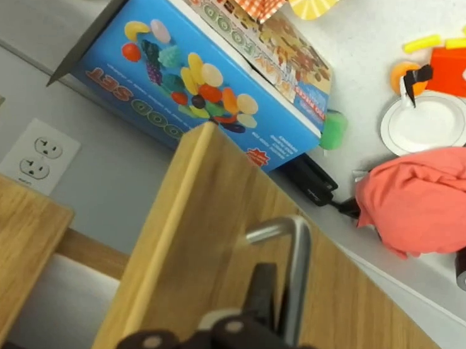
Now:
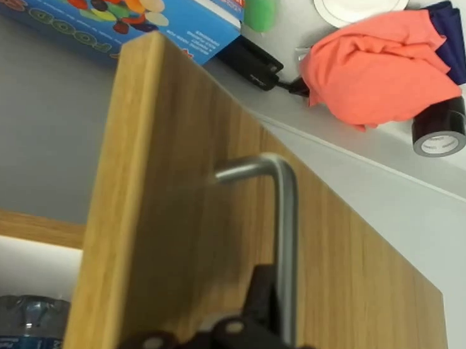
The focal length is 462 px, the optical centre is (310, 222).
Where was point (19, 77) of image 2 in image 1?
[101, 160]
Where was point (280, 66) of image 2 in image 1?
[335, 186]
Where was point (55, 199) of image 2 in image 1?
hidden
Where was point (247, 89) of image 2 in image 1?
[301, 202]
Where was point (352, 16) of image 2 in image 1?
[413, 147]
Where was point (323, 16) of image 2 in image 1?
[386, 144]
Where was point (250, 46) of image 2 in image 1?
[310, 163]
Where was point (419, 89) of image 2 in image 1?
out of view
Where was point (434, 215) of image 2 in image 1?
out of view
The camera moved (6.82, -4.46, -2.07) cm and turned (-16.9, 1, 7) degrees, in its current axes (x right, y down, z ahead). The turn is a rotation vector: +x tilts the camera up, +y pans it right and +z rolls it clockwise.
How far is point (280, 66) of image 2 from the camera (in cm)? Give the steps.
Match in image 1: (335, 186)
Lens distortion: small
Corrected for the turn = (335, 186) rotated by (16.9, -1, -7) degrees = (315, 39)
Disparity in x = 315 − 280 = 35 px
Pixels from centre = 315 − 310 = 5 px
Depth = (focal length × move right − pixels from centre × move ahead) ÷ disparity = (462 × 6.82 − 5 × (-2.07)) ÷ 35 = (3150.84 − (-10.35)) ÷ 35 = 3161.19 ÷ 35 = 90.3 cm
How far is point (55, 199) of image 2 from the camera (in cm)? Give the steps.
Match in image 1: hidden, so can't triangulate
Depth ≈ 65.1 cm
